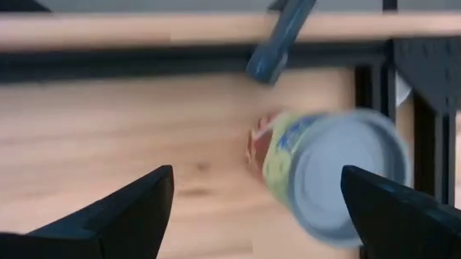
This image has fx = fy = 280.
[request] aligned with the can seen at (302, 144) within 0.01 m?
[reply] no
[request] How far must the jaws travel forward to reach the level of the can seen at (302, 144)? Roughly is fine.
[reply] 0.03 m
